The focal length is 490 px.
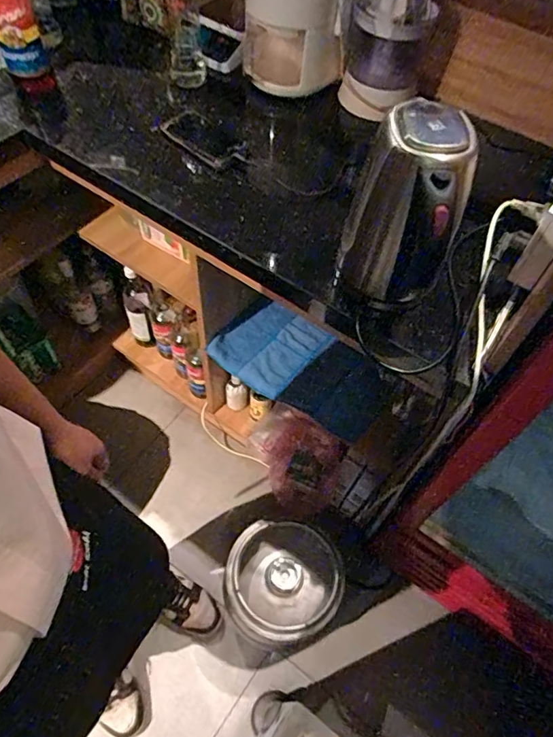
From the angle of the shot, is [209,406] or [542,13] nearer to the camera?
[542,13]

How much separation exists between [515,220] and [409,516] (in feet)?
1.933

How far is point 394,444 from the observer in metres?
0.944

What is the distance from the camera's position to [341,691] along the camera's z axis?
1157 millimetres

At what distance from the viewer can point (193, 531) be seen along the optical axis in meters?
1.284

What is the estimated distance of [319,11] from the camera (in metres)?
0.836

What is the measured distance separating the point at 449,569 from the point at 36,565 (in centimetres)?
90.8

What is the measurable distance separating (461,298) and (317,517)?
0.734 meters

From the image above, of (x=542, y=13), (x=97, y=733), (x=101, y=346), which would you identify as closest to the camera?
(x=542, y=13)

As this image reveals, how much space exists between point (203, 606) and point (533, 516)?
2.508 feet

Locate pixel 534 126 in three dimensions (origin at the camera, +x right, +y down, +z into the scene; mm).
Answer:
(501, -467, 966)

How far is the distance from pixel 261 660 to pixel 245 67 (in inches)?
49.13

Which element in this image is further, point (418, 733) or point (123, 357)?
point (123, 357)

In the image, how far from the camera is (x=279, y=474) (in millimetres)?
1238

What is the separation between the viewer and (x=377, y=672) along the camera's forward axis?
3.788 feet

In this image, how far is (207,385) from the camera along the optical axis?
1273 millimetres

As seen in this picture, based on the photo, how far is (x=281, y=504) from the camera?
1285 mm

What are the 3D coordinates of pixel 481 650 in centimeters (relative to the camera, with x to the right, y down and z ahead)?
(45.9, 63.1, 107.6)

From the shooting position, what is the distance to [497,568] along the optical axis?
92.3 centimetres

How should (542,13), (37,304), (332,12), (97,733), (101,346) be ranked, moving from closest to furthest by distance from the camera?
1. (542,13)
2. (332,12)
3. (97,733)
4. (37,304)
5. (101,346)

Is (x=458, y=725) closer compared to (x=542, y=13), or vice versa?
(x=542, y=13)

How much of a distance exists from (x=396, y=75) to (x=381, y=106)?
51 millimetres

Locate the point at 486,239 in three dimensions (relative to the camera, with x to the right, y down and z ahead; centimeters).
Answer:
(33.0, -20.2, 77.9)
